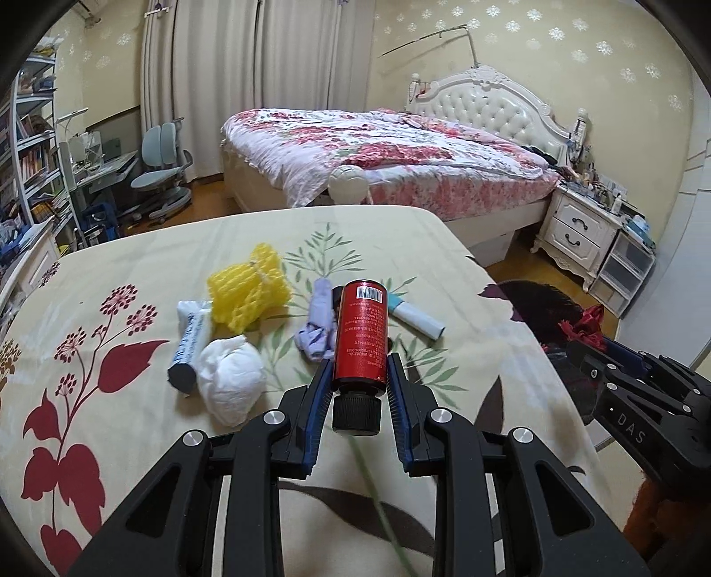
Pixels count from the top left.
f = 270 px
I need to know which is nearer the camera, the spot at pixel 196,152 or the spot at pixel 461,247. Tell me briefly.

The spot at pixel 461,247, by the look of it.

I need to know which is nearer the camera, the spot at pixel 382,452 or the spot at pixel 373,109. Tell me briefly.

The spot at pixel 382,452, by the look of it.

I need to know which is nearer the camera, the spot at pixel 182,271 or the spot at pixel 318,301. Tell me briefly.

The spot at pixel 318,301, by the look of it.

how far between the spot at pixel 390,516 and the spot at pixel 373,109
Tell me briefly.

Around 3639mm.

